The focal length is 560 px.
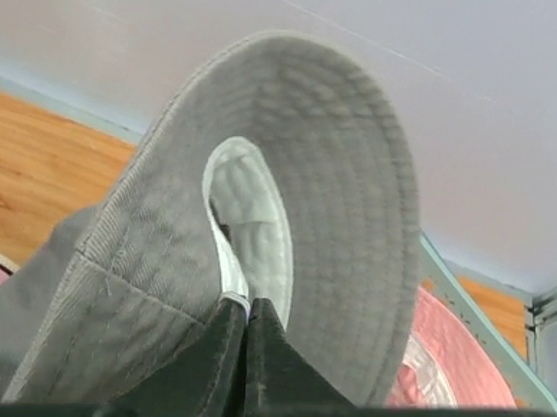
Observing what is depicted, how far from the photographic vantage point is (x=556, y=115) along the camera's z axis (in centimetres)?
56.1

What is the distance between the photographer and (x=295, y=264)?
18.5 centimetres

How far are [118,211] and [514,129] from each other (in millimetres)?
554

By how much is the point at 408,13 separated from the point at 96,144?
1.214 feet

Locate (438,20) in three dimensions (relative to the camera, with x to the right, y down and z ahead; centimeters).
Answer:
(14.3, -16.8, 50.9)

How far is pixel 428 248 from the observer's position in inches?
20.14

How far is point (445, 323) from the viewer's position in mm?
516

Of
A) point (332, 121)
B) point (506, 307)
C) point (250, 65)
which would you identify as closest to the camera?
point (250, 65)

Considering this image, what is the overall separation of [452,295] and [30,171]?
1.486 ft

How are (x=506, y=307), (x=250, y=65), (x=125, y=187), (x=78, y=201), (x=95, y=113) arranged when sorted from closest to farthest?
1. (x=125, y=187)
2. (x=250, y=65)
3. (x=78, y=201)
4. (x=95, y=113)
5. (x=506, y=307)

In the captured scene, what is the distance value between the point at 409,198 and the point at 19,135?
0.554m

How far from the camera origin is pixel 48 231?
57.0 centimetres

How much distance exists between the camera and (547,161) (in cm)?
60.7

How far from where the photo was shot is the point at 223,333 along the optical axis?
113 mm

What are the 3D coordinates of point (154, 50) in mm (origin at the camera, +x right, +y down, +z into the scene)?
(-131, -166, 596)

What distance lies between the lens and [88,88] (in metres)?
0.653

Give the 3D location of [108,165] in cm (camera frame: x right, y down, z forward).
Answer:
(-19.5, -4.9, 64.0)

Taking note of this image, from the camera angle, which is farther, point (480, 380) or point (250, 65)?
point (480, 380)

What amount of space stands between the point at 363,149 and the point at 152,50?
1.548 feet

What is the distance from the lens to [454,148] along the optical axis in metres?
0.618

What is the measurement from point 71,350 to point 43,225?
508 mm

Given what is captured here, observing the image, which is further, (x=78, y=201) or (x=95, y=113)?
(x=95, y=113)

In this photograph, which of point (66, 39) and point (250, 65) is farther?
point (66, 39)
